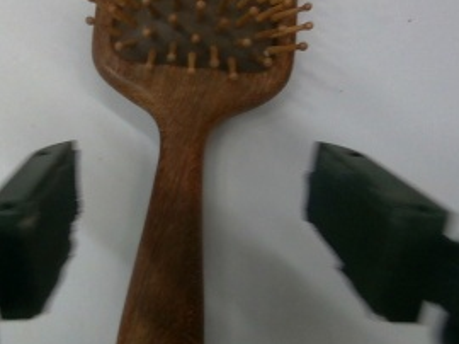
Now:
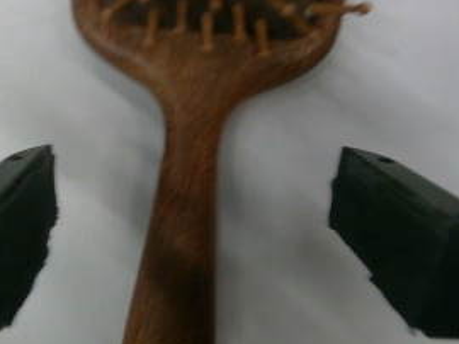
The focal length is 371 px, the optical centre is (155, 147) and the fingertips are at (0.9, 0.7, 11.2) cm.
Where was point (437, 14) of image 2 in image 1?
[369, 64]
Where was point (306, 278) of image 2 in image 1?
[283, 271]
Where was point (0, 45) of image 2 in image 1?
[34, 81]
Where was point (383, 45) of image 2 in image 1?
[331, 85]
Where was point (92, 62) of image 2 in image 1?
[104, 92]
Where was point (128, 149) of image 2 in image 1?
[130, 161]
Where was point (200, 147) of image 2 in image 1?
[188, 151]
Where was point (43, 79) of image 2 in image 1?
[64, 106]
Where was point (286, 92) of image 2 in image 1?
[258, 118]
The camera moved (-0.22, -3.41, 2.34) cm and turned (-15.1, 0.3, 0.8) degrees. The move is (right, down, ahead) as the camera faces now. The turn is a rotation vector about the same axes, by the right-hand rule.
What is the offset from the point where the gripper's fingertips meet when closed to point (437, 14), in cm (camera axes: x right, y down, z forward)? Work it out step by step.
In image 1: (369, 64)
Lens distortion: small
With the camera's turn undone = (369, 64) rotated by (15.1, -0.3, -0.8) degrees = (386, -51)
Disparity in y = -51 - 14 = -65 px
Pixels from centre = -51 - 147 = -198 px
Depth = (focal length × move down - pixels from centre × move ahead) / disparity = (371 × (-3.41) - (-198) × 2.34) / (-65) = (-1265.11 - (-463.32)) / (-65) = -801.79 / (-65) = 12.3 cm
Right of the camera = (x - centre x) × depth / focal length = (437 - 155) × 12.3 / 371 = 9.3 cm
Down from the camera = (y - centre y) × depth / focal length = (14 - 147) × 12.3 / 371 = -4.4 cm
Offset = (right, down, depth) - fingertips = (9.3, -4.4, 12.3) - (0.9, 0.7, 11.2) = (8.4, -5.1, 1.1) cm
Between the fingers? no
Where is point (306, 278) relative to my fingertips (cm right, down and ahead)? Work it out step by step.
In image 1: (283, 271)
Lens distortion: small
With the camera's turn undone = (283, 271) rotated by (15.1, -0.3, -0.8) degrees = (276, 167)
Disparity in y = 167 - 278 = -111 px
Pixels from centre = 167 - 147 = 20 px
Depth = (focal length × move down - pixels from centre × move ahead) / disparity = (371 × (-3.41) - 20 × 2.34) / (-111) = (-1265.11 - 46.8) / (-111) = -1311.91 / (-111) = 11.8 cm
Right of the camera = (x - centre x) × depth / focal length = (306 - 155) × 11.8 / 371 = 4.8 cm
Down from the camera = (y - centre y) × depth / focal length = (278 - 147) × 11.8 / 371 = 4.2 cm
Offset = (right, down, depth) - fingertips = (4.8, 4.2, 11.8) - (0.9, 0.7, 11.2) = (3.9, 3.5, 0.6) cm
Between the fingers? no
